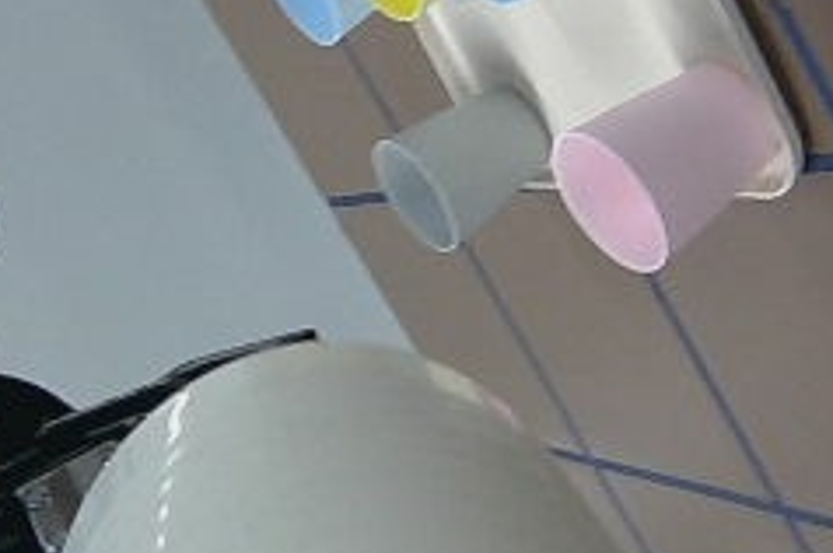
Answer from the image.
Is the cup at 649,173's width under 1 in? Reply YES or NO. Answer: NO.
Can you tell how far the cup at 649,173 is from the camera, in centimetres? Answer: Close to 71.7 cm.
